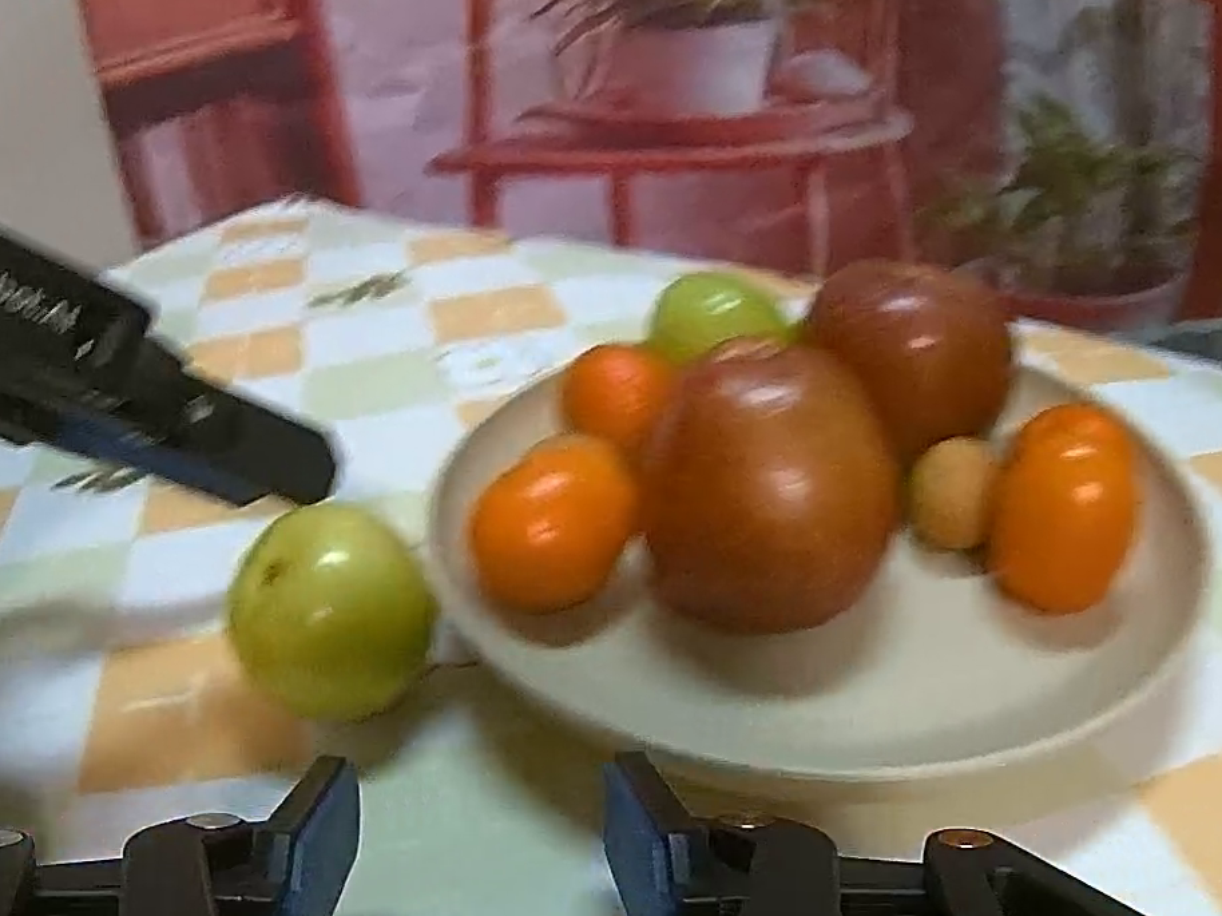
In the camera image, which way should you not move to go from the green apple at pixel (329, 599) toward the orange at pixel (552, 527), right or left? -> left
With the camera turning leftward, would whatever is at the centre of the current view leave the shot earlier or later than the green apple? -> earlier
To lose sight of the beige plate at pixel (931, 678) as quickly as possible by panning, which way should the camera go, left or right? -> left
